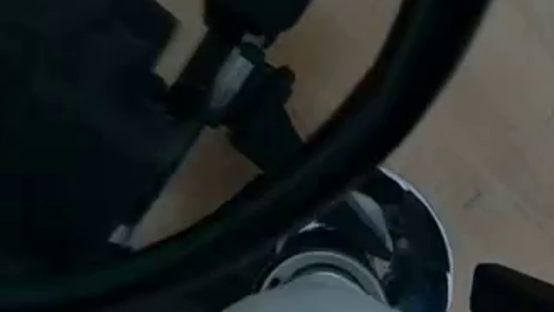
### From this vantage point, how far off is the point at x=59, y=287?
The depth is 80mm.

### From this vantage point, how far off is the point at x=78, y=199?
The depth is 108mm.

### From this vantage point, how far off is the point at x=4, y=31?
The depth is 100mm.

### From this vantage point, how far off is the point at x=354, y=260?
The depth is 212mm.

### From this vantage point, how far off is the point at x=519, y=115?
The depth is 223mm.

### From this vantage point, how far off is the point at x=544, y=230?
The depth is 222mm.

